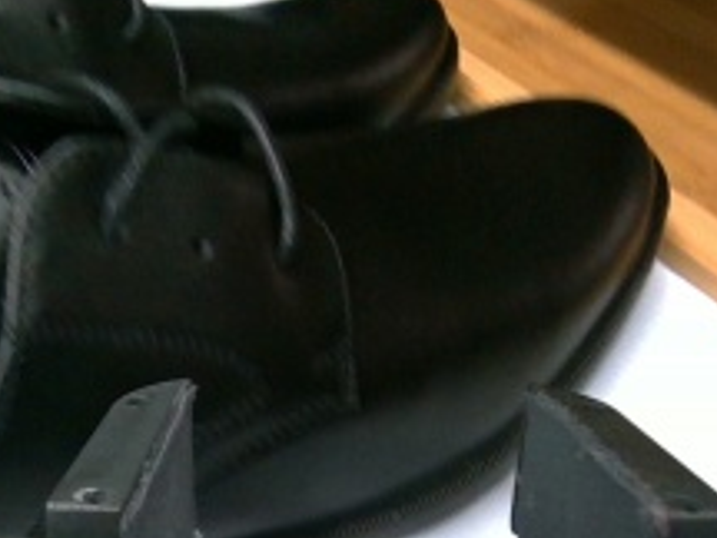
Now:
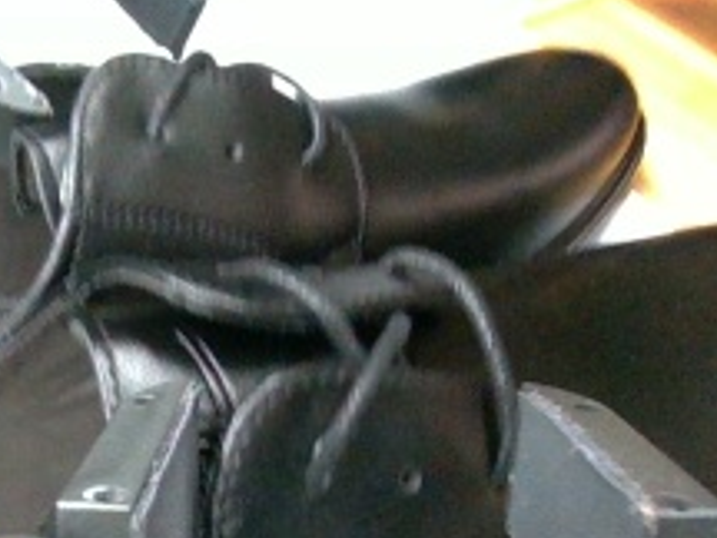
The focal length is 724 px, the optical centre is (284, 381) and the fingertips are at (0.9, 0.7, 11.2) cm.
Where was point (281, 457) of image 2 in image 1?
[77, 204]
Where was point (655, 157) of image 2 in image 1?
[473, 80]
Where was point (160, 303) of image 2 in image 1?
out of view
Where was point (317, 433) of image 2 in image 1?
[106, 186]
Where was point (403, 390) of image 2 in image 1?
[188, 169]
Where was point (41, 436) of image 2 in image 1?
out of view
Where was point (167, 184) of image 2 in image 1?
out of view
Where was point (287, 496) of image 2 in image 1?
[85, 238]
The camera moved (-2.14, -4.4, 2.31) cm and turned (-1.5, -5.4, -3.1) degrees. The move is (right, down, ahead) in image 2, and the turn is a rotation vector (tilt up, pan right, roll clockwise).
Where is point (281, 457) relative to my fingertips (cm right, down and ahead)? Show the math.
Same point in image 1: (77, 204)
Lens distortion: small
Without the rotation = (77, 204) rotated by (1.5, 5.4, 3.1) degrees = (158, 179)
Disparity in y = 179 - 457 = -278 px
Pixels from centre = 179 - 381 = -202 px
Depth = (focal length * move down - pixels from centre * move ahead) / disparity = (724 * (-4.4) - (-202) * 2.31) / (-278) = (-3185.6 - (-466.62)) / (-278) = -2718.98 / (-278) = 9.8 cm
Right of the camera = (x - centre x) * depth / focal length = (281 - 284) * 9.8 / 724 = 0.0 cm
Down from the camera = (y - centre y) * depth / focal length = (457 - 381) * 9.8 / 724 = 1.0 cm
From the fingertips = (right, down, depth) - fingertips = (0.0, 1.0, 9.8) - (0.9, 0.7, 11.2) = (-0.9, 0.3, -1.4) cm
Between the fingers? yes
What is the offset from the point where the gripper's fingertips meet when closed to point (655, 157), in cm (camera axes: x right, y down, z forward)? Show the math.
Same point in image 1: (473, 80)
Lens distortion: small
Without the rotation = (473, 80) rotated by (1.5, 5.4, 3.1) degrees = (568, 61)
Disparity in y = 61 - 157 = -96 px
Pixels from centre = 61 - 381 = -320 px
Depth = (focal length * move down - pixels from centre * move ahead) / disparity = (724 * (-4.4) - (-320) * 2.31) / (-96) = (-3185.6 - (-739.2)) / (-96) = -2446.4 / (-96) = 25.5 cm
Right of the camera = (x - centre x) * depth / focal length = (655 - 284) * 25.5 / 724 = 13.1 cm
Down from the camera = (y - centre y) * depth / focal length = (157 - 381) * 25.5 / 724 = -7.9 cm
From the fingertips = (right, down, depth) - fingertips = (13.1, -7.9, 25.5) - (0.9, 0.7, 11.2) = (12.2, -8.6, 14.3) cm
Between the fingers? no
